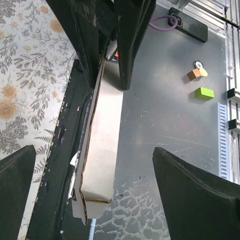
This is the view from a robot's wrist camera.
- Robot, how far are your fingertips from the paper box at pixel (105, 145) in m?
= 0.008
